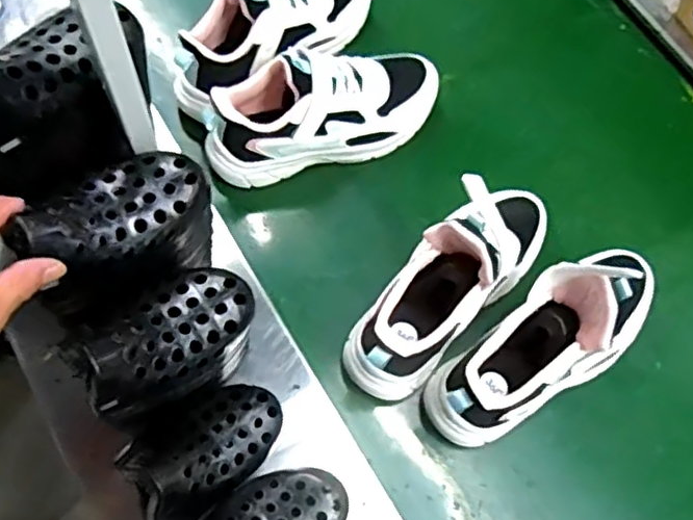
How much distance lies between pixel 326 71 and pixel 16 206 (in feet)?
1.14

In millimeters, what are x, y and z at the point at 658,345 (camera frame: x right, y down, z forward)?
(316, 88, 697)

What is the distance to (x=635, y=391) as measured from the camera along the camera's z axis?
0.67 meters

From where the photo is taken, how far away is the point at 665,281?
72.8 centimetres

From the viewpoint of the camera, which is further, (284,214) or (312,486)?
(284,214)

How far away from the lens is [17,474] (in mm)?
1047

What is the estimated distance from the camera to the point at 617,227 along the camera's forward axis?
76.5cm

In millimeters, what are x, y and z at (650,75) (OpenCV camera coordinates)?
(370, -223, 858)

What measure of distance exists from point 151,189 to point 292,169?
0.904 feet

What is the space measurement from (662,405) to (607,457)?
0.251 feet

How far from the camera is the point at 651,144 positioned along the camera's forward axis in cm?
81.3

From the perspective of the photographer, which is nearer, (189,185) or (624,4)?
(189,185)

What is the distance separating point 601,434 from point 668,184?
310mm

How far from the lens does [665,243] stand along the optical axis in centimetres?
75.4

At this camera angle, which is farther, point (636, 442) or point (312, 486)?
point (636, 442)

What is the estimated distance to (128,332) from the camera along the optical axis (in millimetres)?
448

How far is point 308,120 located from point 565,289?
292 mm

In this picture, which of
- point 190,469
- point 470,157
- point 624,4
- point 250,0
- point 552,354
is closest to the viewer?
point 190,469

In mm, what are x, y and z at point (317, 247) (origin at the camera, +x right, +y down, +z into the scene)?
(-31, -13, 719)

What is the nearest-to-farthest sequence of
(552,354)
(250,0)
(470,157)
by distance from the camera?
(552,354) < (250,0) < (470,157)

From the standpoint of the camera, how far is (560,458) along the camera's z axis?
2.110ft

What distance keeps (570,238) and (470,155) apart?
145 millimetres

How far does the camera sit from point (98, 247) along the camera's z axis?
45.8cm
